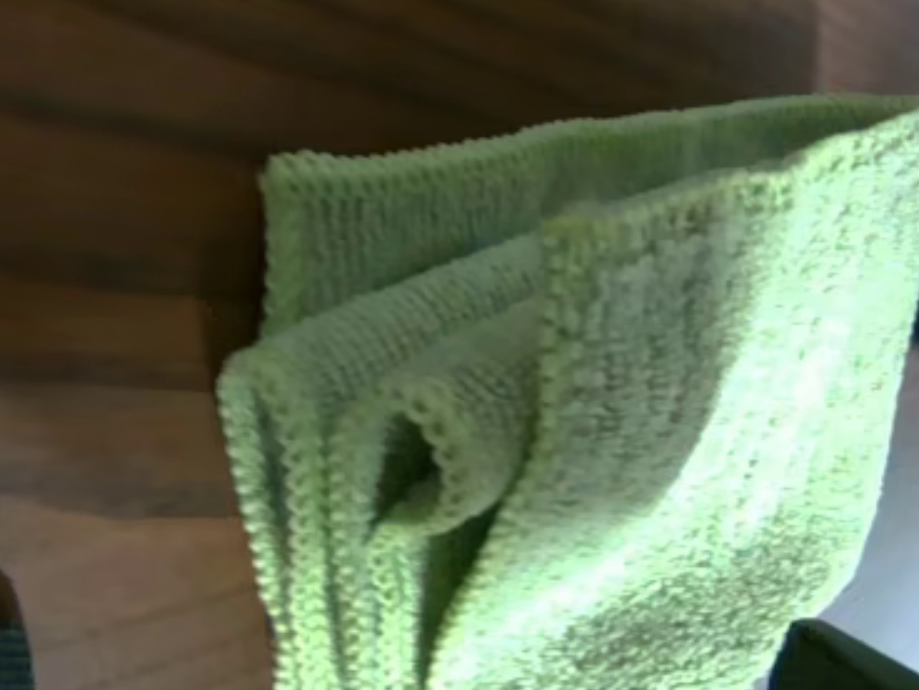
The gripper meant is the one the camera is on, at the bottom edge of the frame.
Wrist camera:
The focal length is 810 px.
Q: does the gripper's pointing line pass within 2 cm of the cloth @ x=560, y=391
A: no
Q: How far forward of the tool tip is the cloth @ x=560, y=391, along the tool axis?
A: 0.015 m
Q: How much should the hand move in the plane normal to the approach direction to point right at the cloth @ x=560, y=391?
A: 0.021 m right, then 0.027 m up
